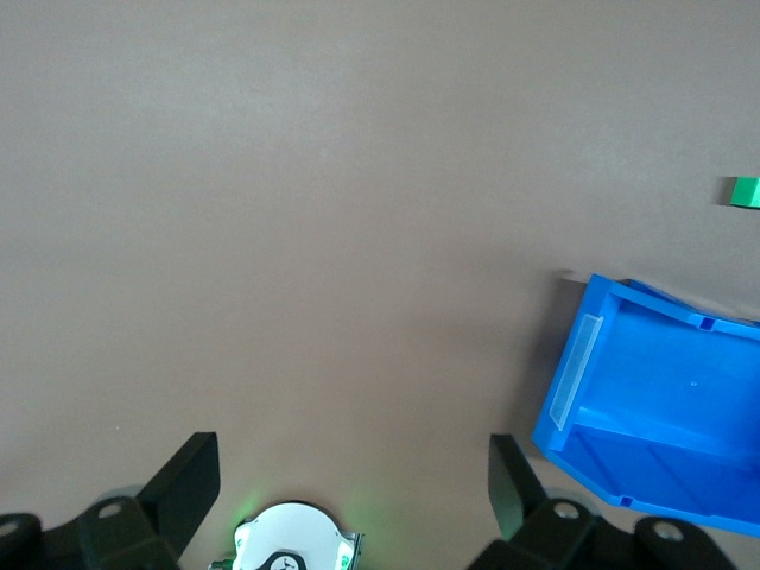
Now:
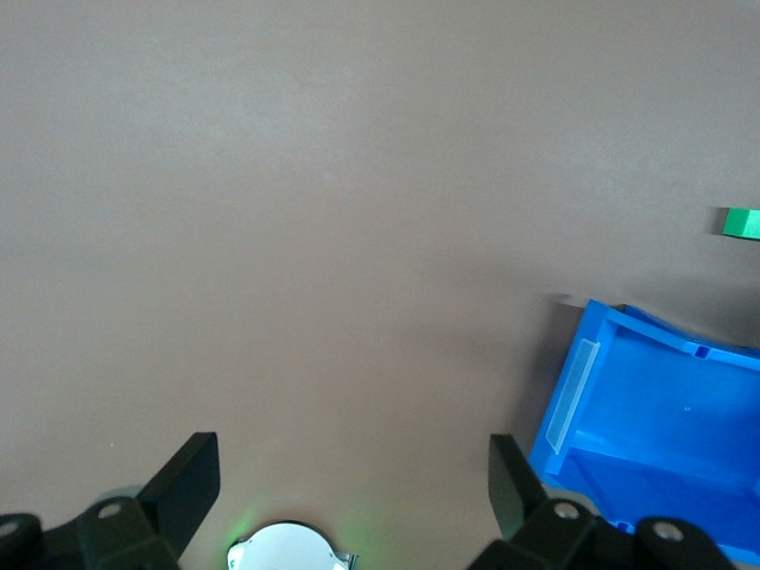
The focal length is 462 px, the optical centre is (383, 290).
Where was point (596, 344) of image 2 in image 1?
[599, 319]
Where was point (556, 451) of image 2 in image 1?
[559, 428]
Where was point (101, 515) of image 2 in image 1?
on the gripper
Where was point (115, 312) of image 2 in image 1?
[115, 296]
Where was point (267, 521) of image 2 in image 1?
[273, 501]
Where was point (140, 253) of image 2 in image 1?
[138, 236]
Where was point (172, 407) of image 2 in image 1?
[175, 390]
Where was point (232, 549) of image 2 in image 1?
[239, 528]
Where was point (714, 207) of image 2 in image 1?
[721, 176]
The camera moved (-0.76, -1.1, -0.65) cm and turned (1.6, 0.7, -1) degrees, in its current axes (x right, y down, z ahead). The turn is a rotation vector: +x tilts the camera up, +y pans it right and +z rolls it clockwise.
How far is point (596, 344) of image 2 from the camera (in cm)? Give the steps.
Same point in image 1: (599, 319)
Lens distortion: small
With the camera's turn undone = (599, 319) rotated by (-1.6, -0.7, 1) degrees = (592, 335)
Disparity in y = 335 - 344 = -9 px, too small to triangulate
Estimated depth ≈ 56.2 cm
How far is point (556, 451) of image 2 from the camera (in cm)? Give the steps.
Same point in image 1: (559, 428)
Lens distortion: small
With the camera's turn undone = (559, 428) rotated by (-1.6, -0.7, 1) degrees = (552, 445)
Disparity in y = 445 - 451 = -6 px, too small to triangulate
Estimated depth ≈ 60.2 cm
